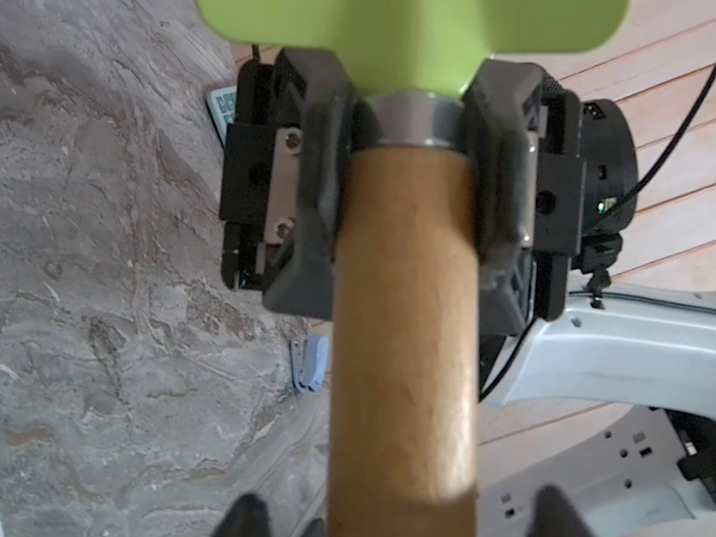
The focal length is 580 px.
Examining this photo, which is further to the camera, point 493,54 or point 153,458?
point 153,458

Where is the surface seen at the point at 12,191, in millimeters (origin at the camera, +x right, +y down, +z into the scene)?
(-197, -44, 344)

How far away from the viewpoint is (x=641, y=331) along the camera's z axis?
0.314 meters

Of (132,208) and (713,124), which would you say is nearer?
(132,208)

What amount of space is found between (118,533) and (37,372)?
0.101 m

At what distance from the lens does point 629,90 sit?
2.309 feet

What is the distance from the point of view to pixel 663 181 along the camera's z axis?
703 millimetres

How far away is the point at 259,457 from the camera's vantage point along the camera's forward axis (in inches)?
21.37

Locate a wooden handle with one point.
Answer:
(404, 341)

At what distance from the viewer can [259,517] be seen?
9.6 cm

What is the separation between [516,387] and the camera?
343 mm

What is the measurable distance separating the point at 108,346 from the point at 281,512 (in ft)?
0.791

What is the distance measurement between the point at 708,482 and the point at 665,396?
0.089 metres

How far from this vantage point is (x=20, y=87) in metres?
0.367

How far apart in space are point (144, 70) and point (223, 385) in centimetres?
26.9

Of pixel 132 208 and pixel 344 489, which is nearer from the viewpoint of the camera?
pixel 344 489

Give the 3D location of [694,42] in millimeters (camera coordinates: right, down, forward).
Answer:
(433, -271, 680)

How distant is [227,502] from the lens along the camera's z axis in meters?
0.475
